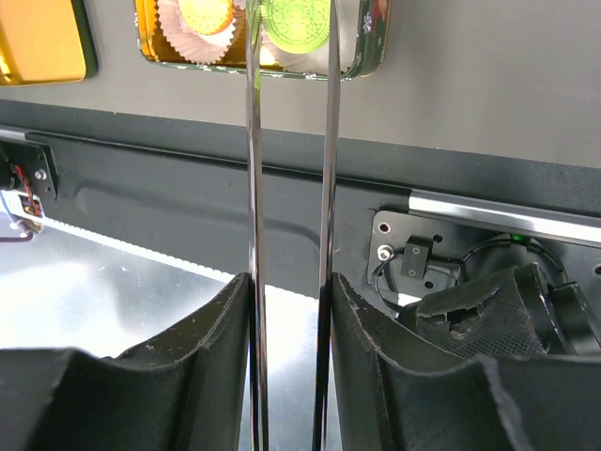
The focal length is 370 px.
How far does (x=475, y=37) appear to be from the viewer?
221 mm

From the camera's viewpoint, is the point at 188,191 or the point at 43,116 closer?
the point at 188,191

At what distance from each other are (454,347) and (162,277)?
1.209 ft

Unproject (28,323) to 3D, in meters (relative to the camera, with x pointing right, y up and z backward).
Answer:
(-0.503, -0.176, -0.673)

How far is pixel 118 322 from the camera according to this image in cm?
52.6

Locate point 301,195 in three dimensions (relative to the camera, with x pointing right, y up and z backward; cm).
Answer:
(0.1, 2.8, -31.7)

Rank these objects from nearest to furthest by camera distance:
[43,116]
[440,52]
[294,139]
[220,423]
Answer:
[220,423]
[440,52]
[294,139]
[43,116]

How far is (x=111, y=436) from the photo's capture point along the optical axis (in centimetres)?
3.9

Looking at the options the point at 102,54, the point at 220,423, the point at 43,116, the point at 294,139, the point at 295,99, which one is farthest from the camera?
the point at 43,116

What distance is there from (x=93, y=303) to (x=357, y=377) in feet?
1.855

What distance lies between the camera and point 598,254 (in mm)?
231

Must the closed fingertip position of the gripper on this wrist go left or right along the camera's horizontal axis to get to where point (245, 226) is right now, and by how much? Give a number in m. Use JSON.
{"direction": "left", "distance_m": 0.049}

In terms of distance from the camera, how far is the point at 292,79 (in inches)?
11.13

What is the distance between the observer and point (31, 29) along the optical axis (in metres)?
0.386

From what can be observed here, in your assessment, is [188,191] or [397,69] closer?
[397,69]

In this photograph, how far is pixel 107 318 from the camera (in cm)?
53.7

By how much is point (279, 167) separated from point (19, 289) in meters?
0.591

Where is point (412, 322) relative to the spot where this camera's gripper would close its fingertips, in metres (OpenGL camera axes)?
(0.057, -0.024, -0.025)

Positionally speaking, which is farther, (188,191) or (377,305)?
(188,191)

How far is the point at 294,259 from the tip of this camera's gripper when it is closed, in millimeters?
195

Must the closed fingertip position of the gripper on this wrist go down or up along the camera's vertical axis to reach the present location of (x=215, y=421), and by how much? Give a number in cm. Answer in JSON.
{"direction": "down", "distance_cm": 1.8}

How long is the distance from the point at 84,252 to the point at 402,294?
42.7 centimetres

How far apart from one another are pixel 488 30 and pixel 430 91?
0.046 metres

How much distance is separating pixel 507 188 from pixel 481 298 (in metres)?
0.133

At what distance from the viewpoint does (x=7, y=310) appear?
2.277 feet

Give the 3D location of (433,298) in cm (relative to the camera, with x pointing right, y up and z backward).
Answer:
(6.5, -3.4, -17.9)

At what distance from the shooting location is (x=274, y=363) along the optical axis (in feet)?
1.353
